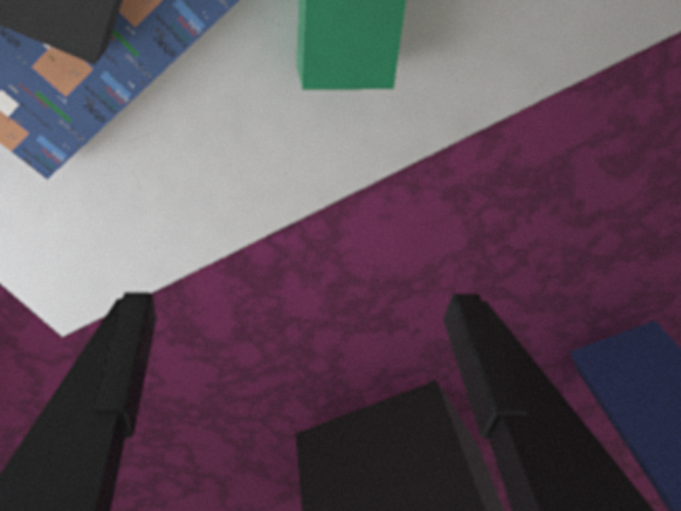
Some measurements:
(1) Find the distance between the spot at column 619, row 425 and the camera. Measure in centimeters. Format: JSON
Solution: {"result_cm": 177.3}
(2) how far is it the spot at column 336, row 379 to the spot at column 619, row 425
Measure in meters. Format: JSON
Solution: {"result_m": 0.871}
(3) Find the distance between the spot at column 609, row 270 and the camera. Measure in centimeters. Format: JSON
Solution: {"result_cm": 177.3}
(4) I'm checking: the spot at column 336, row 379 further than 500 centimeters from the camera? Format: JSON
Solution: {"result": false}
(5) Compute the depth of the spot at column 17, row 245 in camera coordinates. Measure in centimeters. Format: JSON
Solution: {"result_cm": 42.0}
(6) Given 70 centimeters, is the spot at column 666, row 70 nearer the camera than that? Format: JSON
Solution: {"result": false}
